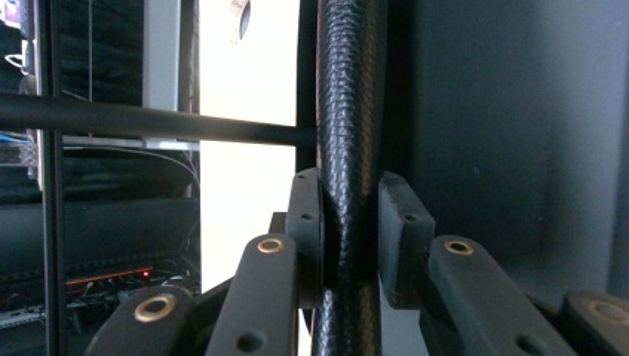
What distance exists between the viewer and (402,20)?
0.176 meters

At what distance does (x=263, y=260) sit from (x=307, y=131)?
0.123 m

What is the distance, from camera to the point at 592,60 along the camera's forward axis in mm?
119

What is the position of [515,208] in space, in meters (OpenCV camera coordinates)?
(0.088, 0.013, 0.141)

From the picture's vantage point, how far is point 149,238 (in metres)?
1.588

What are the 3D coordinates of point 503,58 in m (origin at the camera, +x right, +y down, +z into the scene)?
(0.083, -0.053, 0.141)

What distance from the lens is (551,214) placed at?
0.428 feet

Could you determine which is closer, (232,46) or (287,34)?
(287,34)

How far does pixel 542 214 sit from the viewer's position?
0.133m

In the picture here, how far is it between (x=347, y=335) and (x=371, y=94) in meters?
0.069

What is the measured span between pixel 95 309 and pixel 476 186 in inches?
70.65

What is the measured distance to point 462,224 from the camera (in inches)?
6.22

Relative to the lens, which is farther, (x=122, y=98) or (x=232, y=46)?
(x=122, y=98)

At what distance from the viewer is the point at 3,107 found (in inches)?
4.06

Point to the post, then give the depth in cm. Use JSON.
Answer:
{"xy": [149, 123], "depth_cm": 13.3}

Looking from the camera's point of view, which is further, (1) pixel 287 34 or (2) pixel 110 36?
(2) pixel 110 36

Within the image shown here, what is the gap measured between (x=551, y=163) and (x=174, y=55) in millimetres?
1407

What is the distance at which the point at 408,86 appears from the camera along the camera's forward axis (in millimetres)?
175
